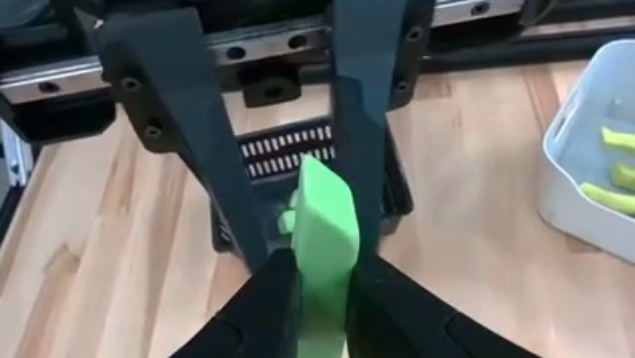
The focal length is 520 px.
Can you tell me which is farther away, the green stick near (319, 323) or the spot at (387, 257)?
The spot at (387, 257)

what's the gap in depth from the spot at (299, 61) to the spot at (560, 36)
33.6 cm

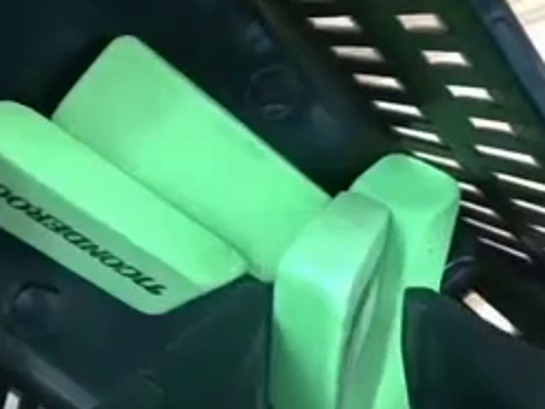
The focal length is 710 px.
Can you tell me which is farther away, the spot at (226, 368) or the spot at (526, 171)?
The spot at (526, 171)

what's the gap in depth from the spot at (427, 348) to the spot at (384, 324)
3.0 cm

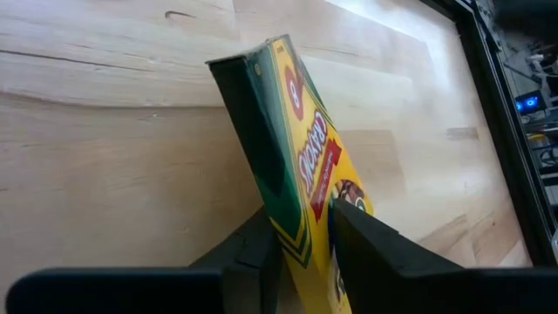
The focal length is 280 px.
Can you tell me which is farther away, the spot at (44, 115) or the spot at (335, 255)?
The spot at (335, 255)

